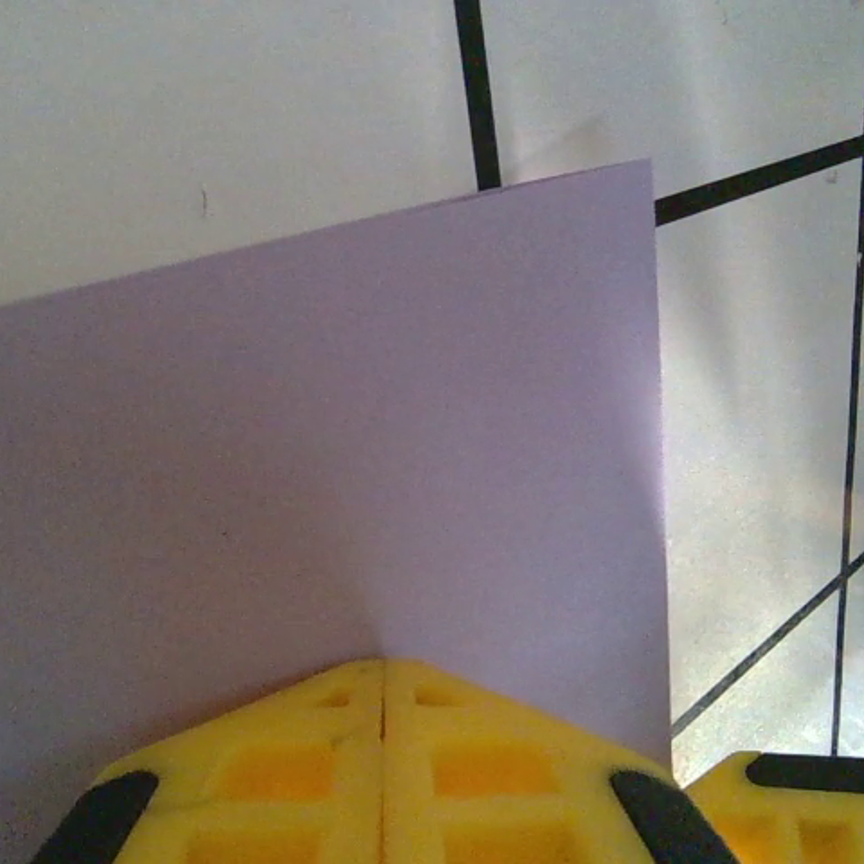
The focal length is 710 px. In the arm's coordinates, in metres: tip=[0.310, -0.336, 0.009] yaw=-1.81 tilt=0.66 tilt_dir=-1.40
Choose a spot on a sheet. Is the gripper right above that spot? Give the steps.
Sheet: at (243, 504)
Spot straight below the gripper: (373, 693)
Error right in the picture ≈ -0.018 m
Error up in the picture ≈ 0.030 m
Picture right, in the arm's axes = (cos(yaw), sin(yaw)) = (cos(-1.81), sin(-1.81)) = (-0.237, -0.972)
Picture up, in the arm's axes = (-sin(yaw), cos(yaw)) = (0.972, -0.237)
Move = error right × picture right + error up × picture up = -0.018 × (-0.237, -0.972) + 0.030 × (0.972, -0.237) = (0.033, 0.010) m
New position = tip + move = (0.310, -0.336) + (0.033, 0.010) = (0.343, -0.326) m
Length of the move = √(0.033² + 0.010²) = 0.034 m
Lined up (within 0.02 m)? 0.034 ≥ 0.02, so no
